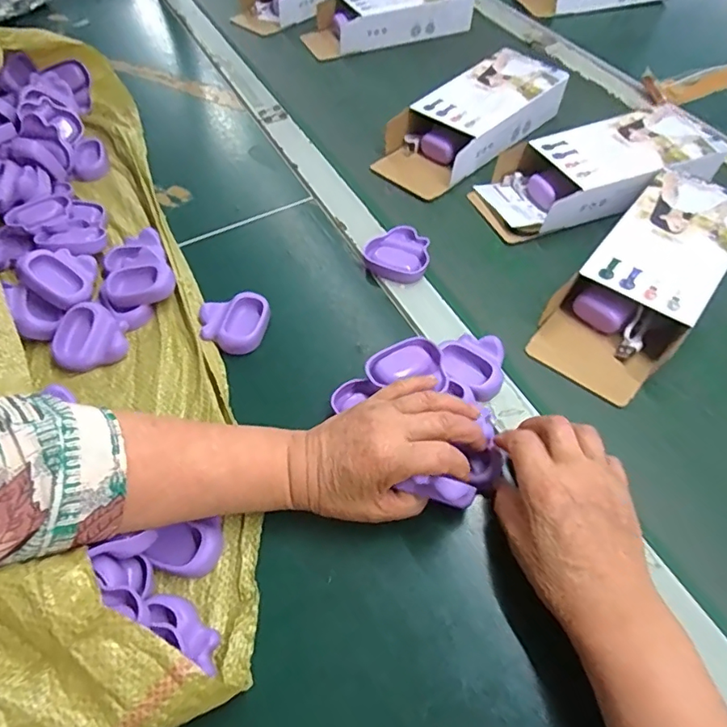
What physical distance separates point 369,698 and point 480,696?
0.220 ft

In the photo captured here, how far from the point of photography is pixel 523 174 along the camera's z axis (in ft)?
1.879

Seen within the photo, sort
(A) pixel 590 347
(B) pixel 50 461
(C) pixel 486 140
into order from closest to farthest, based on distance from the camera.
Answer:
(B) pixel 50 461 < (A) pixel 590 347 < (C) pixel 486 140

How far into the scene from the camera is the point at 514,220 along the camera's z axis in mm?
542

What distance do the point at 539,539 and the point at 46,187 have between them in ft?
1.911

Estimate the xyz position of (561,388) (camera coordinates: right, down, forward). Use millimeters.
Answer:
(166, 21, 437)

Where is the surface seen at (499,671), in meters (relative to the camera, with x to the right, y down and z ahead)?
(0.084, 0.191, 0.323)

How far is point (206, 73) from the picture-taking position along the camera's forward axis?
0.748 m

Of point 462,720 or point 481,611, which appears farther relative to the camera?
point 481,611

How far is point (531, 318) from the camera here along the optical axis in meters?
0.478

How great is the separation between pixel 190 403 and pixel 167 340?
76mm

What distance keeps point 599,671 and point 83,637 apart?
0.267 meters

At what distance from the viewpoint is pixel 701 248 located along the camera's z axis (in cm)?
45.2

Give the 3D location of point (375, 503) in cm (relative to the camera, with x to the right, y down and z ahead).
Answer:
(0.8, 9.3, 34.5)

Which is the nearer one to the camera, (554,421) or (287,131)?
(554,421)

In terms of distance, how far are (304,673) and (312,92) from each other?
0.782 metres

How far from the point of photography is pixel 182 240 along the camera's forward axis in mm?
555

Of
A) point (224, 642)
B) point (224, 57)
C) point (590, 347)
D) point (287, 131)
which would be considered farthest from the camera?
point (224, 57)

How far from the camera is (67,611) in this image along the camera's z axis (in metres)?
0.260

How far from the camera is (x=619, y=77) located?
711 millimetres

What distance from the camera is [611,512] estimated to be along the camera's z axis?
0.308 meters

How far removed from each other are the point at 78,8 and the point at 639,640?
3.710 ft

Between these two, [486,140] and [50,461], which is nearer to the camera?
[50,461]
